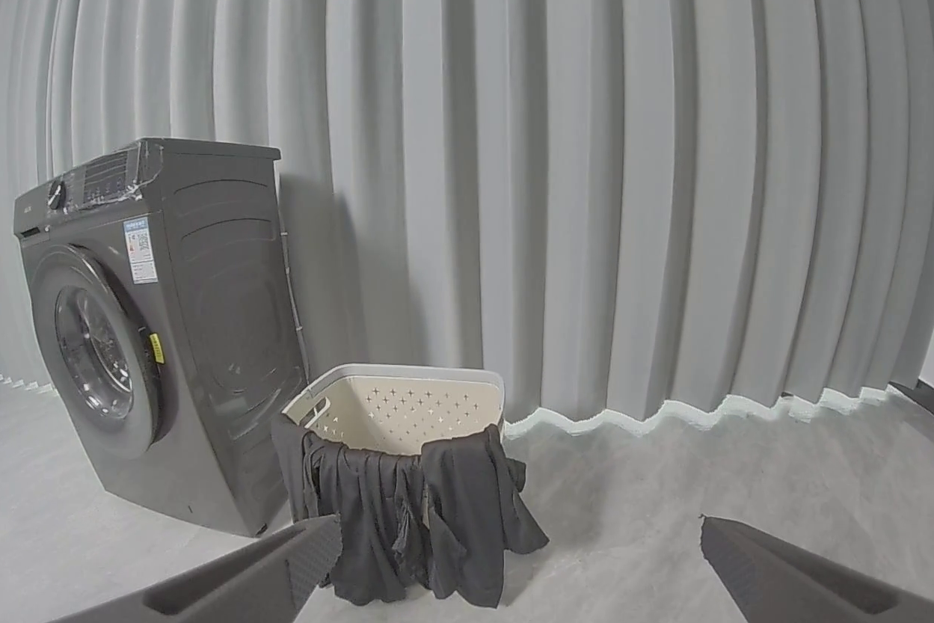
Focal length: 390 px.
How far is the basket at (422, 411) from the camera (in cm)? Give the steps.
Physical span: about 42.0 cm
Opposite edges: (288, 403), (502, 416)
Span in pixels = sqrt((502 - 288)^2 + (416 - 403)^2) = 214 px
Distance = focal length * physical span / span in pixels = 390 * 42.0 / 214 = 76.5 cm
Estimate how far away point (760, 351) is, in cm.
114.3
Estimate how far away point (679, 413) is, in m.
1.220
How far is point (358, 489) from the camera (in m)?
0.558
